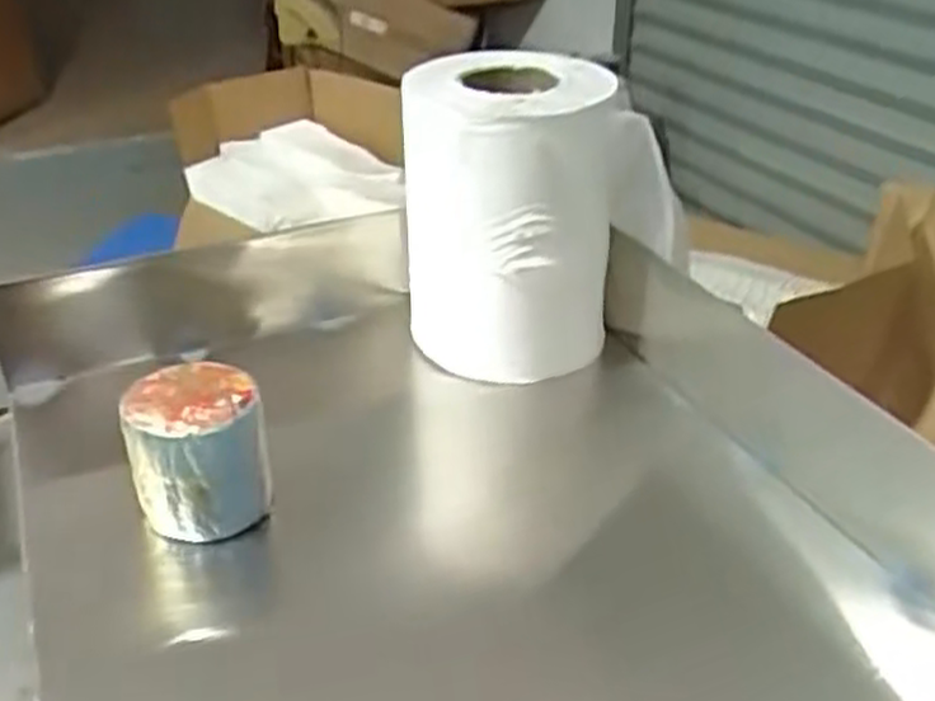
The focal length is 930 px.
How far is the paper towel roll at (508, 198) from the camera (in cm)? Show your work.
Edges: (511, 50), (491, 383)
True span ≈ 27.7 cm
Span in the image = √((511 − 491)² + (383 − 50)²) = 334 px
Distance = focal length × true span / span in the image = 930 × 27.7 / 334 = 77.1 cm
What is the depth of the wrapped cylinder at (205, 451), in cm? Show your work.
Edges: (195, 361), (195, 543)
True span ≈ 12.2 cm
Span in the image = 543 − 361 = 182 px
Distance = focal length × true span / span in the image = 930 × 12.2 / 182 = 62.3 cm
